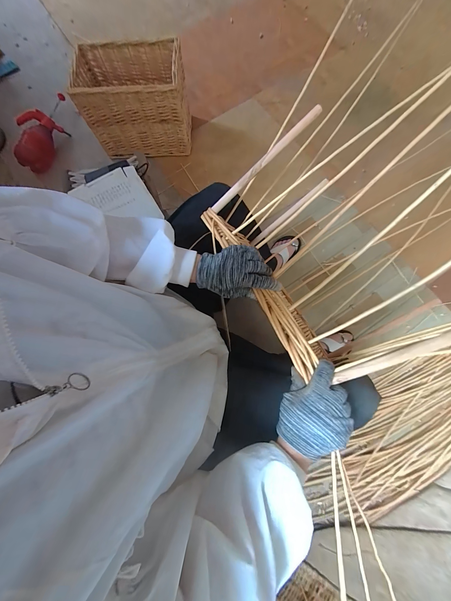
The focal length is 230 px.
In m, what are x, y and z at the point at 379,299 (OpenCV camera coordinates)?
(0.634, -0.004, 0.928)

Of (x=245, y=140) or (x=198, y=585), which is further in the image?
(x=245, y=140)

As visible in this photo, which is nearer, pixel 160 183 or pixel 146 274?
pixel 146 274

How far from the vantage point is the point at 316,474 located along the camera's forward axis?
768 millimetres

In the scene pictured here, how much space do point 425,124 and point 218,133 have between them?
110.3 cm

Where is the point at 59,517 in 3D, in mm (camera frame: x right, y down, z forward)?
(-110, 144, 150)

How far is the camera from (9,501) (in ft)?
0.446

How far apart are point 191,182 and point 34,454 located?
1.106 m

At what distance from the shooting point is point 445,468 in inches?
29.81

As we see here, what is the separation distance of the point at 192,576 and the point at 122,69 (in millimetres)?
1533

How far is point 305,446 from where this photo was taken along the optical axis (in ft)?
1.019

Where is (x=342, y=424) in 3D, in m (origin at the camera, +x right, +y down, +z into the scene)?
(0.159, 0.168, 0.305)

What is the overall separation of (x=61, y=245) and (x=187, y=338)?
23.6cm

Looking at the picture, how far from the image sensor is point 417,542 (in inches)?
25.70

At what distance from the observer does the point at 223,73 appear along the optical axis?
1221mm

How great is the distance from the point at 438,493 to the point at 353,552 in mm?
324

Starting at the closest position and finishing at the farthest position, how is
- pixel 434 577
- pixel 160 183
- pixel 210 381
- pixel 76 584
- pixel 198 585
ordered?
pixel 76 584 → pixel 198 585 → pixel 210 381 → pixel 434 577 → pixel 160 183

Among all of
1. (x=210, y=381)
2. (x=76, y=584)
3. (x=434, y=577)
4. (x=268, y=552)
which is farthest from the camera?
(x=434, y=577)

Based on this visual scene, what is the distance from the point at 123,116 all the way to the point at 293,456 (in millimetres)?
1225

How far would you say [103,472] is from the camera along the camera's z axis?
0.617 ft

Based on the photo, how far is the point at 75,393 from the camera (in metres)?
0.208

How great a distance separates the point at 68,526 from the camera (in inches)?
5.91
